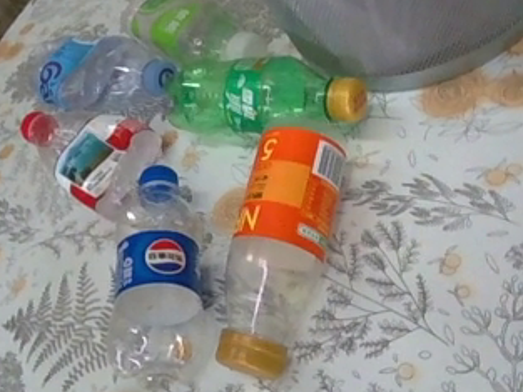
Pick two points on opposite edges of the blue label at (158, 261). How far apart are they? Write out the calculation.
Physical size ~ 5.3 cm
Edges: (117, 261), (198, 261)
Apparent size = 198 - 117 = 81 px
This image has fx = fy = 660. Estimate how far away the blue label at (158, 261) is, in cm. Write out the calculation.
Distance = focal length * physical size / apparent size = 660 * 5.3 / 81 = 43.2 cm
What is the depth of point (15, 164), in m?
0.678
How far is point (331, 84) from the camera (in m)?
0.449
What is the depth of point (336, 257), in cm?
41.8
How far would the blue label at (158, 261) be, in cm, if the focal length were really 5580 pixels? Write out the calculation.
Distance = focal length * physical size / apparent size = 5580 * 5.3 / 81 = 365.1 cm
